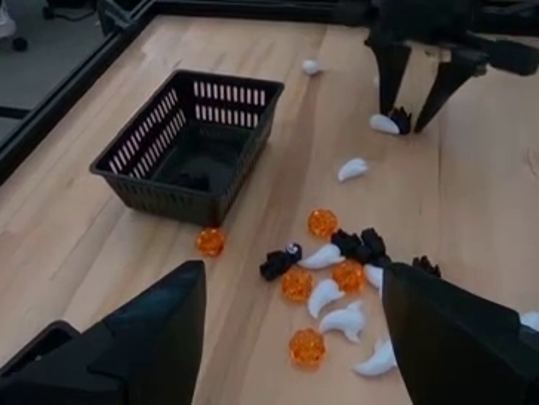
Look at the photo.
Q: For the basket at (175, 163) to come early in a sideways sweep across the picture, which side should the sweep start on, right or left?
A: Left
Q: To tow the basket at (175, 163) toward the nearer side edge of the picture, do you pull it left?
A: Yes
